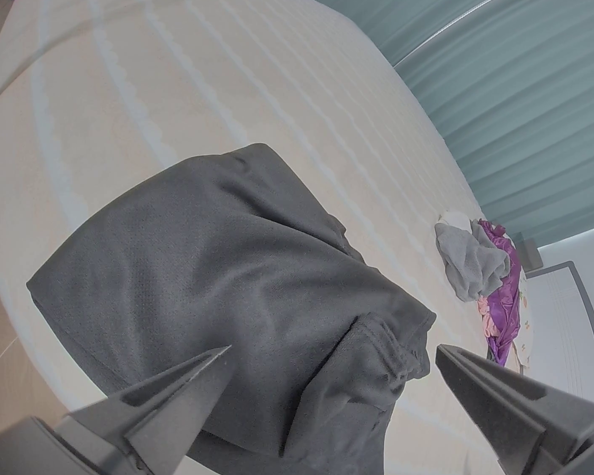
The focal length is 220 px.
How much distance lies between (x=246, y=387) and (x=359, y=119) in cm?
43.0

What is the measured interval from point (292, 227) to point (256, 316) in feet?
0.24

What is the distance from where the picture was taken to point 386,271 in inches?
10.14

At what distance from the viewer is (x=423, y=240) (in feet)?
1.14

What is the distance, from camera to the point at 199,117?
18.6 centimetres

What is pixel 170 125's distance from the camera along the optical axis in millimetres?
167

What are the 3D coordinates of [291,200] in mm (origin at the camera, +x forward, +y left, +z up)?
(185, 5, 31)

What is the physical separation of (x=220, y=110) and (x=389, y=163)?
30.5cm

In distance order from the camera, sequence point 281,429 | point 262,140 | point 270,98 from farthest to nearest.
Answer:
point 270,98 > point 262,140 > point 281,429

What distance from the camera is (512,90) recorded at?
75.6 cm

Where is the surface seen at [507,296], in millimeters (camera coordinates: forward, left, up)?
(403, -553, -159)

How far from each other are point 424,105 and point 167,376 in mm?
1699

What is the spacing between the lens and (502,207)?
1.16m

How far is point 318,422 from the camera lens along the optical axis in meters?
0.13

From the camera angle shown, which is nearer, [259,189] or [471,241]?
[259,189]

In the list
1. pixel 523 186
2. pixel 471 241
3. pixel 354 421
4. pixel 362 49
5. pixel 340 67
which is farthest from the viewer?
pixel 523 186

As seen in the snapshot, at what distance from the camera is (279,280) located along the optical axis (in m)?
0.16

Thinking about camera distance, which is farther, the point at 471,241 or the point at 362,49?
the point at 362,49

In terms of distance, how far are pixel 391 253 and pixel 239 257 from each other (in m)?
0.21

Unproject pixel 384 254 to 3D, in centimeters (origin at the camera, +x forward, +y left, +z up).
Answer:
(26.7, -11.2, -2.2)

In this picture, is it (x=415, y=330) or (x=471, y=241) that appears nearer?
(x=415, y=330)

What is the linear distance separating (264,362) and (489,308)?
0.62 meters

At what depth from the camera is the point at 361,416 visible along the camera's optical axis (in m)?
0.15
